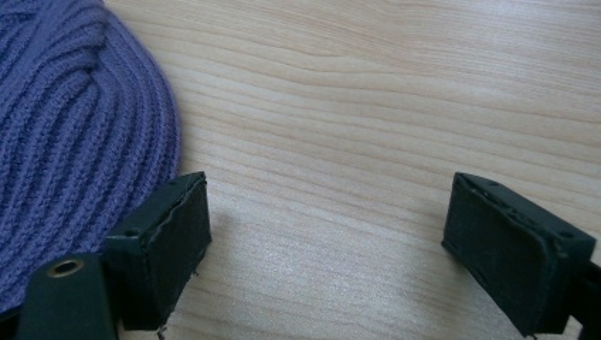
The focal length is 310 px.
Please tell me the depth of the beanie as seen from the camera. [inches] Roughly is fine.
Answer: 4 in
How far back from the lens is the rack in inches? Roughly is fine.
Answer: I can't answer that: there isn't a rack in the photo.
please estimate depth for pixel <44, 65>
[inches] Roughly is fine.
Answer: 5 in
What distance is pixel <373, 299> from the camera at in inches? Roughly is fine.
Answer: 4 in
